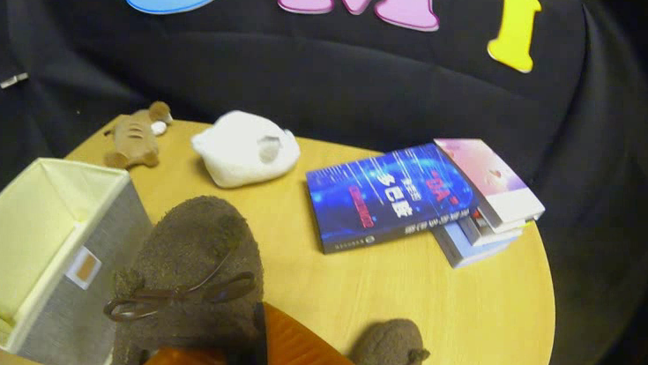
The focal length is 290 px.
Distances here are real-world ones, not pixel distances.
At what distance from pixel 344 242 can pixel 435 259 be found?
6.65 inches

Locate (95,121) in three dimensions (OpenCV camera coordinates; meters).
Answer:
(-0.801, -0.270, 0.783)

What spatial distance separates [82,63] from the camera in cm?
61.6

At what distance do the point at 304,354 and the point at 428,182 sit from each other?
0.432 metres

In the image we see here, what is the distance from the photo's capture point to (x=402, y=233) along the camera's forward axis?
0.433 m

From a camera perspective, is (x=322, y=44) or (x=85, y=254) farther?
(x=322, y=44)

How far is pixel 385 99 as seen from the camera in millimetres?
677

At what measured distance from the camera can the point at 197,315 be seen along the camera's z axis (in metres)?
0.102

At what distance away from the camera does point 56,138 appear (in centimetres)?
71.7

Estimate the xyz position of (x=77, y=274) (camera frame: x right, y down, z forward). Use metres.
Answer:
(-0.227, 0.103, 0.187)

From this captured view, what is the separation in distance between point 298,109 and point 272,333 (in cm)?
67.5

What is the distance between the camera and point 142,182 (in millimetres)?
496

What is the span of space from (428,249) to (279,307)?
267 millimetres

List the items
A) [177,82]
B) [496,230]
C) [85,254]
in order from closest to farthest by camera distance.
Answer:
1. [85,254]
2. [496,230]
3. [177,82]

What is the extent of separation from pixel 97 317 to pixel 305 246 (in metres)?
0.317

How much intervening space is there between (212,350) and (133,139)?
58.9 centimetres

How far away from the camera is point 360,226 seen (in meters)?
0.423

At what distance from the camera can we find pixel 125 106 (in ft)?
2.458

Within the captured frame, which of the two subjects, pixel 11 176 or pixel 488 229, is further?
pixel 11 176

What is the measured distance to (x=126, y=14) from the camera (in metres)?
0.515

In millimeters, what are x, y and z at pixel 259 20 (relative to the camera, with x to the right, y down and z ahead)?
(-120, -424, 552)

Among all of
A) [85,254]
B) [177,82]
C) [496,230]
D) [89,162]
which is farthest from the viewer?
[177,82]

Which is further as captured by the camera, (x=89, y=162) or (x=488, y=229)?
(x=89, y=162)
